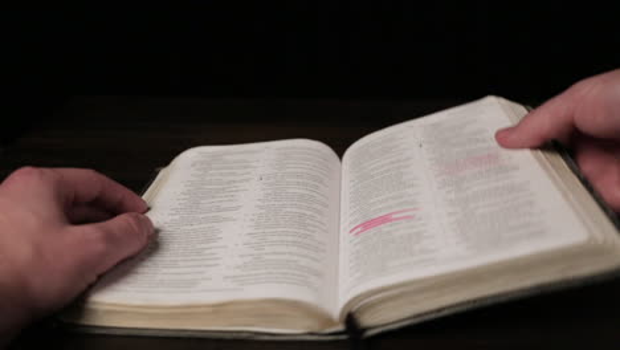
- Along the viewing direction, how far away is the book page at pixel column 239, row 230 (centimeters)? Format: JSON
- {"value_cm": 42.7}
